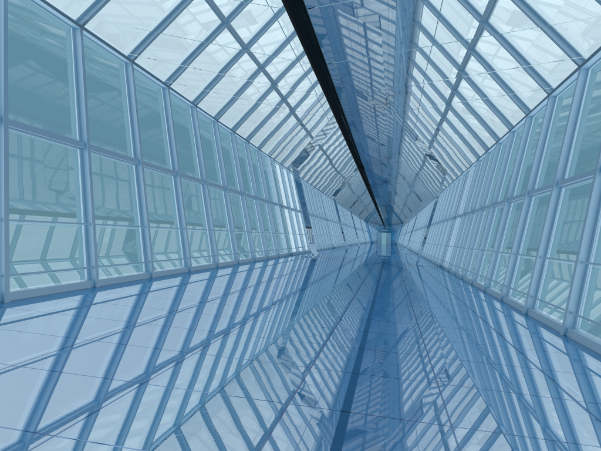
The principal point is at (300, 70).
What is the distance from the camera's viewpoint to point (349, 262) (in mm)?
21007

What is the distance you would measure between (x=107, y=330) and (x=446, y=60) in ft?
20.1

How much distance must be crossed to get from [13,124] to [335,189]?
1174 inches

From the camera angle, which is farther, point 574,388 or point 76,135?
point 76,135

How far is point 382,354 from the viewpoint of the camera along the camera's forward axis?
473 centimetres

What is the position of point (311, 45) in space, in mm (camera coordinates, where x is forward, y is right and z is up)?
(7384, 161, 372)

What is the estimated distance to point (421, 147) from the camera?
16.2 metres

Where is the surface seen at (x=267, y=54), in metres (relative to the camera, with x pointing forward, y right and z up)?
(7.92, -0.53, 0.25)

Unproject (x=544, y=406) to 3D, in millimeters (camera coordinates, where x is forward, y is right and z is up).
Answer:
(3531, 1737, -2387)

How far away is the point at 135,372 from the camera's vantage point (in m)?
3.61

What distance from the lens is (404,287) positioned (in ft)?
38.1

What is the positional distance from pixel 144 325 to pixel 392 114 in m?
7.41

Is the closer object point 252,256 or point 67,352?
point 67,352

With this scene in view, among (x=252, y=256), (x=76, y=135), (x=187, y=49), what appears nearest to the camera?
(x=187, y=49)

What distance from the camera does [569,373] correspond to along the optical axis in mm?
4540

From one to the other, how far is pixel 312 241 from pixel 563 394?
21.5 m

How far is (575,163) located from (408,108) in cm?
1885

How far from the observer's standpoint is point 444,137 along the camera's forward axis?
1493cm

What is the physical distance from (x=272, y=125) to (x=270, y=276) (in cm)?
445

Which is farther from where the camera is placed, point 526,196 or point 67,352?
point 526,196

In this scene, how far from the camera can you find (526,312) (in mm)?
8489

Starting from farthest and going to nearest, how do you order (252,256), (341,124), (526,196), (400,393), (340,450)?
(252,256)
(341,124)
(526,196)
(400,393)
(340,450)

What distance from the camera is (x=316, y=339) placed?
5.19 meters
